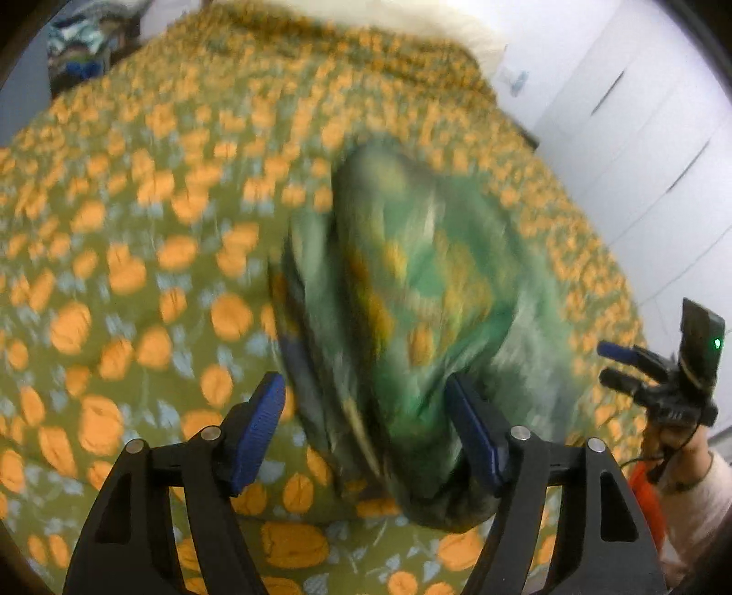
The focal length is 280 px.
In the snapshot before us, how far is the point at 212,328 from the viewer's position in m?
0.220

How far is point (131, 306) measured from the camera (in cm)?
20.1

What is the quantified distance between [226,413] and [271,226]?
0.199m

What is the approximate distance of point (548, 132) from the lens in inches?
61.42

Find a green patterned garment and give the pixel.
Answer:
(411, 321)

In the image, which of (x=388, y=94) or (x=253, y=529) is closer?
(x=253, y=529)

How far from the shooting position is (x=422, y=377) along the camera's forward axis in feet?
0.396

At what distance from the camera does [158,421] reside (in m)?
0.168

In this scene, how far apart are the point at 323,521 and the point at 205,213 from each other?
0.329 meters

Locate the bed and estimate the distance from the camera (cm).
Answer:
(137,275), 21.4 cm

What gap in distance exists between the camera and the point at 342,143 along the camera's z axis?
0.427 metres

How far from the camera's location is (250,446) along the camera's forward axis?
7.5cm

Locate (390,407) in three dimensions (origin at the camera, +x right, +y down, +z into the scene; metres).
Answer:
(0.012, 0.046, 0.122)

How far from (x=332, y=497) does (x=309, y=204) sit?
310 mm

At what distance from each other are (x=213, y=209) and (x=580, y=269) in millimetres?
772

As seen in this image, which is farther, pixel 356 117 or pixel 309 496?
pixel 356 117

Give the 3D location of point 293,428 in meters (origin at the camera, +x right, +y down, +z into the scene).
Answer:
(-0.055, 0.097, 0.204)

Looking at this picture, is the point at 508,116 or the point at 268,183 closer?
the point at 268,183

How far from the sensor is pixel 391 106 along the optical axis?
64.2cm
